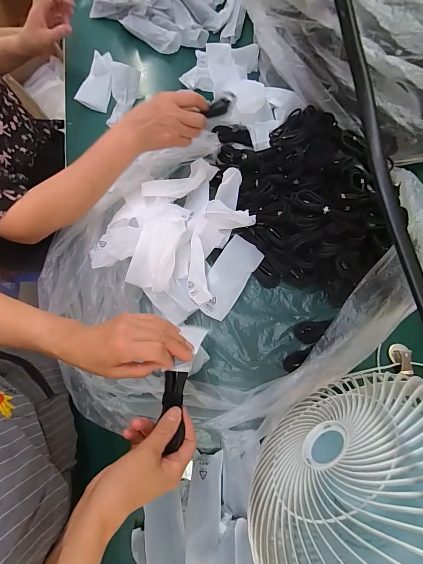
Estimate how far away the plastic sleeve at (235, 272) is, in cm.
52.2
